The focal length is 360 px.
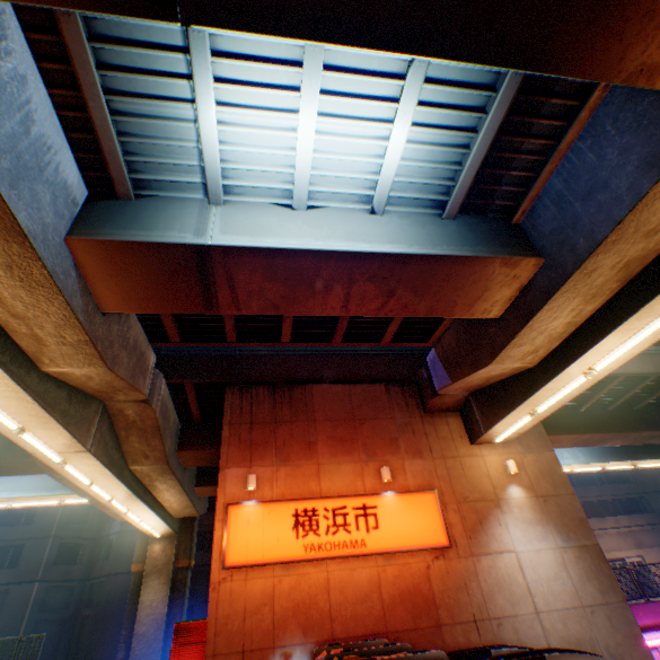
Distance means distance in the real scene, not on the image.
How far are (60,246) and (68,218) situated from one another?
615 millimetres

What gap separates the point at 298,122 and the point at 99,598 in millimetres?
38016

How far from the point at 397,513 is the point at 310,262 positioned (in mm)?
8608

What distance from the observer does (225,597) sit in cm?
972

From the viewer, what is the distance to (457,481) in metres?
12.6

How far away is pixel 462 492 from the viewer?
40.7ft

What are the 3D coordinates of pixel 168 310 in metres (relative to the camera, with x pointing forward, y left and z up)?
(8.18, 3.70, 0.45)

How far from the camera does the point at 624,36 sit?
486cm

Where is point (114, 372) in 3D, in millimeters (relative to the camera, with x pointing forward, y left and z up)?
(8611, 5201, -1025)

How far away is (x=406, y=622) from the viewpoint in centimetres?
1003

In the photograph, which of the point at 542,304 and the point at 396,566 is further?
the point at 396,566

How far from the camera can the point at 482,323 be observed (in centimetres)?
1030

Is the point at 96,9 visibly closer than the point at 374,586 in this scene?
Yes

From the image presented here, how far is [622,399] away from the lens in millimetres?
19100

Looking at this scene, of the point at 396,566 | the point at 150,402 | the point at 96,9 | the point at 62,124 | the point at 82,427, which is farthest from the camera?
the point at 150,402

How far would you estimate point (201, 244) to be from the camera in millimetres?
6812

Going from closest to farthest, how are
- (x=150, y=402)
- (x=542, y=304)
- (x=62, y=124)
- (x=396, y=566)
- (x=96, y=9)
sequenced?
(x=96, y=9) < (x=62, y=124) < (x=542, y=304) < (x=396, y=566) < (x=150, y=402)

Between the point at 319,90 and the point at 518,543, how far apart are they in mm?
13713

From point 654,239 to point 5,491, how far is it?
26.7 m

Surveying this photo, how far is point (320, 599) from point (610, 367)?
32.5ft

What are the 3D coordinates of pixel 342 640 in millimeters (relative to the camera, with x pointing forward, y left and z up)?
(9586, -315, -8113)

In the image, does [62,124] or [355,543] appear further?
[355,543]

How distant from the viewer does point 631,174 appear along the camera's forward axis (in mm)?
6172
